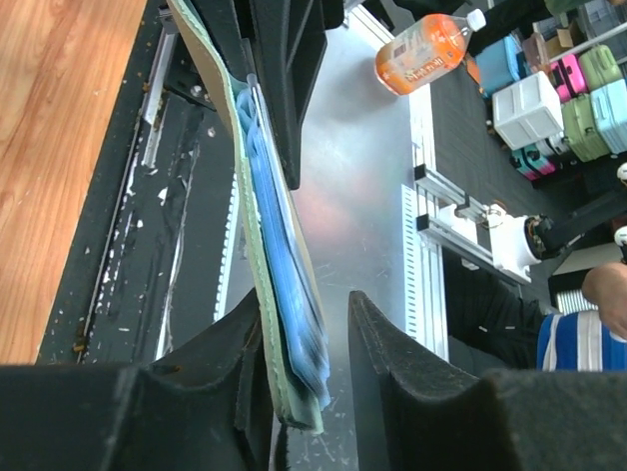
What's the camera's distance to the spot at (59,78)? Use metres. 0.415
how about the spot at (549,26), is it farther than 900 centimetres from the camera No.
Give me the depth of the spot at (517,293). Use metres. 1.119
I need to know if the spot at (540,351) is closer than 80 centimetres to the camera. No.
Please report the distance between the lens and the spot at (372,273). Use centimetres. 67.2
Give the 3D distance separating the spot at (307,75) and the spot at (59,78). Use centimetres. 35.0
